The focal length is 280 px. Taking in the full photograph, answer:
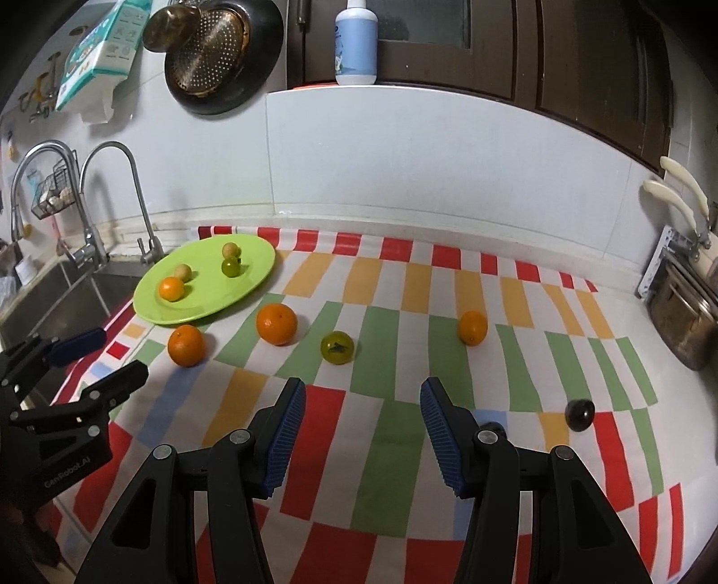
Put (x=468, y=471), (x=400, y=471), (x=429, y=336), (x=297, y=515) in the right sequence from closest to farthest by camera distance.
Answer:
(x=468, y=471)
(x=297, y=515)
(x=400, y=471)
(x=429, y=336)

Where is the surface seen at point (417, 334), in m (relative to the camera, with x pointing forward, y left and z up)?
(0.276, -0.054, -0.025)

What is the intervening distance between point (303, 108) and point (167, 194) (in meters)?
0.33

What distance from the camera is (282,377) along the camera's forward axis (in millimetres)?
230

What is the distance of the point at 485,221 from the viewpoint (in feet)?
1.23

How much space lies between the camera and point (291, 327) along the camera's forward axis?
24.9 cm

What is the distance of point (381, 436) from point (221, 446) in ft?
0.48

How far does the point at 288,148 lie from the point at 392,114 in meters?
0.16

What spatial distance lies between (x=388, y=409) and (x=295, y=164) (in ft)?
1.17

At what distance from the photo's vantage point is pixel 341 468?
170mm

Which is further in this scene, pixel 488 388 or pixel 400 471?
pixel 488 388

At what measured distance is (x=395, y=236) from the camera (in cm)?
40.0

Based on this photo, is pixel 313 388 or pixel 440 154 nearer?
pixel 313 388

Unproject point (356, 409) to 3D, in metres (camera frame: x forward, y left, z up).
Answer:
(0.209, 0.006, -0.079)

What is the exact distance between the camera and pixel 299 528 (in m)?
0.13

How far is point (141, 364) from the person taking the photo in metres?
0.13

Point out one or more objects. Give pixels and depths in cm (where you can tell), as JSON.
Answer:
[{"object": "perforated metal colander", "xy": [211, 49]}, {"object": "dull green tomato", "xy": [338, 347], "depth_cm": 23.2}, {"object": "smaller orange fruit", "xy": [472, 328], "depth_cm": 25.2}, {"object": "smooth cloth", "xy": [386, 432], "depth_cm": 19.3}]

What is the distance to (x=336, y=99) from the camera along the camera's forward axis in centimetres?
29.5
